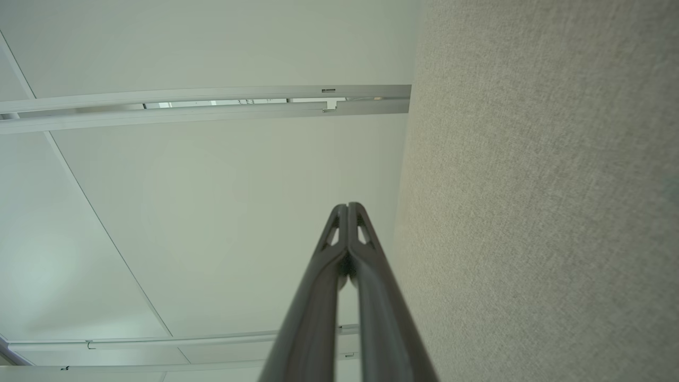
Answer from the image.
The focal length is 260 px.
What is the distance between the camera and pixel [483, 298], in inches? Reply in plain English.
In camera coordinates, pixel [483, 298] has a depth of 8.6 inches.
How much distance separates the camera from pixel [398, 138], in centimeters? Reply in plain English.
In this image, the depth of pixel [398, 138] is roughly 73.7 centimeters.
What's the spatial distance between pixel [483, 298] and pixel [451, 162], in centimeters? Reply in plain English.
Pixel [483, 298] and pixel [451, 162] sit about 12.7 centimeters from each other.
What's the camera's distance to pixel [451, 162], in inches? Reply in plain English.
In this image, the depth of pixel [451, 162] is roughly 10.3 inches.
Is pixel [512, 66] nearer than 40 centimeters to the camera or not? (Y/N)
Y
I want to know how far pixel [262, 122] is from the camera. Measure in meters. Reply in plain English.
From the lens, pixel [262, 122] is about 0.685 meters away.
